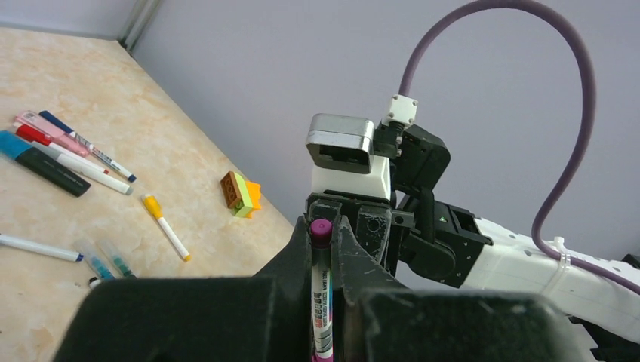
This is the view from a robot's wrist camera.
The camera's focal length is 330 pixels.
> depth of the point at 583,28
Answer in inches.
About 20 in.
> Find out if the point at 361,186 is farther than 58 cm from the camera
No.
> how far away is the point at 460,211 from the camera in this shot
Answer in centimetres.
About 34 cm.
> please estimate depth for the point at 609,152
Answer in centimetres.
About 55 cm.
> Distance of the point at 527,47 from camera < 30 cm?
No.
